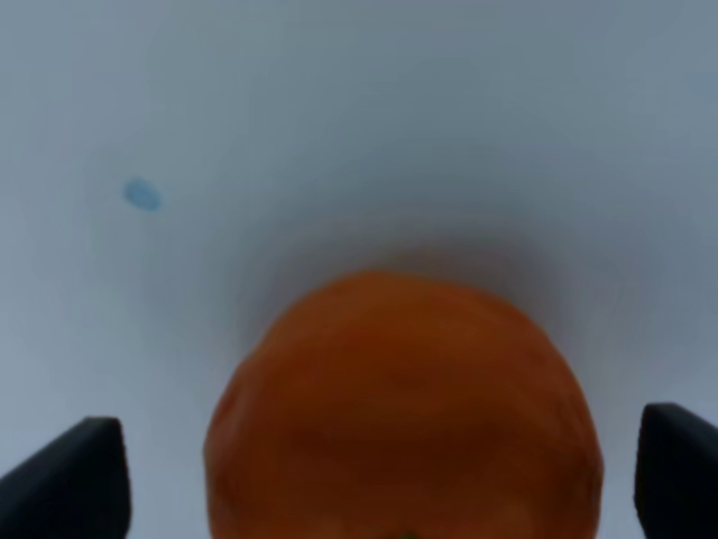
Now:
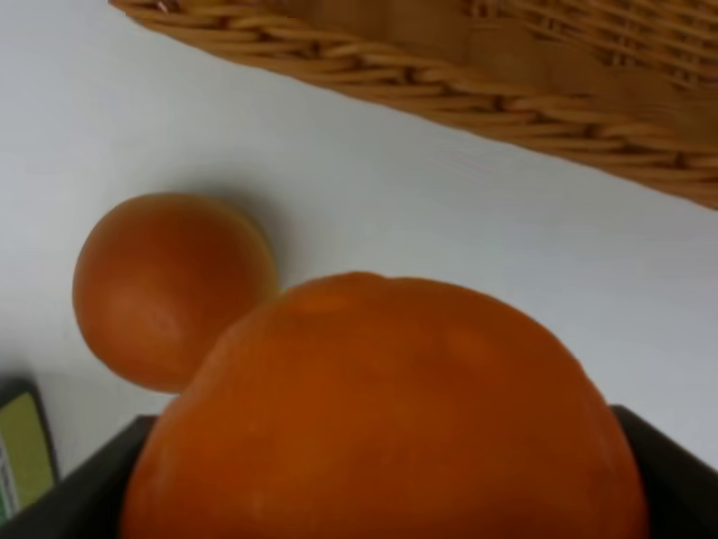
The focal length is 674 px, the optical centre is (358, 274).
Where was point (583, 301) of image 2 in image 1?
out of view
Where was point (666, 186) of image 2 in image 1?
out of view
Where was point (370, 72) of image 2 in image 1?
out of view
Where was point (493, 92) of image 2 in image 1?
out of view
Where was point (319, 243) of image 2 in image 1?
out of view
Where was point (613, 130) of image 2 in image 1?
out of view
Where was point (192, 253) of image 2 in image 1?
out of view
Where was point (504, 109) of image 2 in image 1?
out of view
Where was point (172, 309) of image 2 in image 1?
out of view
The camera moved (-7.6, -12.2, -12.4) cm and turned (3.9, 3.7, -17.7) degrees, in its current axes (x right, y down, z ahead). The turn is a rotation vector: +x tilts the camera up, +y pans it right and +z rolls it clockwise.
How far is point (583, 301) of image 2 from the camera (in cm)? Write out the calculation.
Same point in image 1: out of view, so can't triangulate
Depth by eye ≈ 25.7 cm
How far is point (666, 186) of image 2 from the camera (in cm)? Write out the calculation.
Same point in image 1: out of view, so can't triangulate
Depth by eye ≈ 18.4 cm
